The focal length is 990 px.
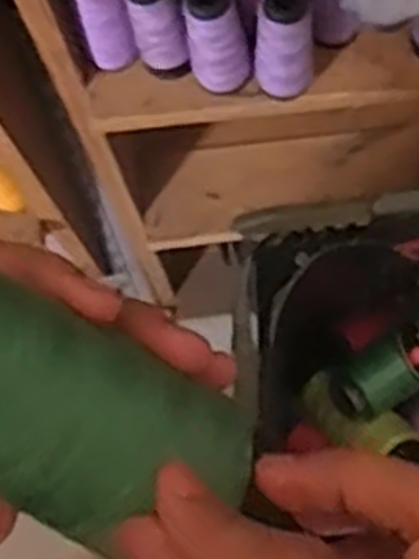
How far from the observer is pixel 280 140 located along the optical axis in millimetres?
1085

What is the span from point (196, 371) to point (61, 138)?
809 mm

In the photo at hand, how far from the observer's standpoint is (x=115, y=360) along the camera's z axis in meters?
0.235

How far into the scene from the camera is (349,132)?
1.070 meters

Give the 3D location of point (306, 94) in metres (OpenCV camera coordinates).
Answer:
(0.079, -0.150, 0.796)

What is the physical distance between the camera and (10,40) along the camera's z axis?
888mm

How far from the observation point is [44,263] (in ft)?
0.800

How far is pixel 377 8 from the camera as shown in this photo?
67.2cm

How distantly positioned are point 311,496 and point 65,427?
56mm

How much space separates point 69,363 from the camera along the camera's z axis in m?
0.224

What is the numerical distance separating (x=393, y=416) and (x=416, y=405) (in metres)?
0.034

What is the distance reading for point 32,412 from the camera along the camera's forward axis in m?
0.219

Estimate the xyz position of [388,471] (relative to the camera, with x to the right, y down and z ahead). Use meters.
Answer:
(0.040, 0.042, 0.221)

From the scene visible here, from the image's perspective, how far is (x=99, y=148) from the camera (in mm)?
919

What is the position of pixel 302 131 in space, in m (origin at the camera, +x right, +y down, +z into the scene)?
(0.102, -0.164, 1.085)
